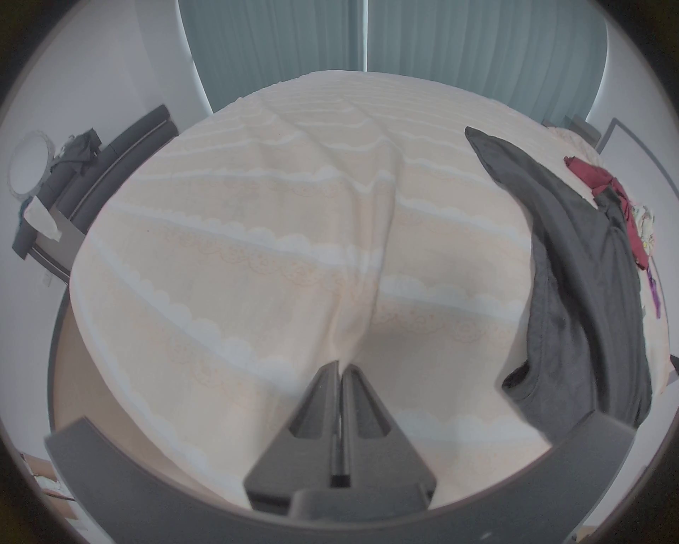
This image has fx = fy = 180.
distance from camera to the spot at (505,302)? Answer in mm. 95 millimeters, roughly.
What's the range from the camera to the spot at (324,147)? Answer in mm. Roughly 184 millimeters.
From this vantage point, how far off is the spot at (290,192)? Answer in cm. Roughly 14.8 centimeters.
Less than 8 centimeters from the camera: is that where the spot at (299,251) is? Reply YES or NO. NO.
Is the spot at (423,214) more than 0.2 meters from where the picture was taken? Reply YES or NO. NO.
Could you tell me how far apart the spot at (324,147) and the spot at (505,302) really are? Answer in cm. Straight line: 22.5 centimeters.
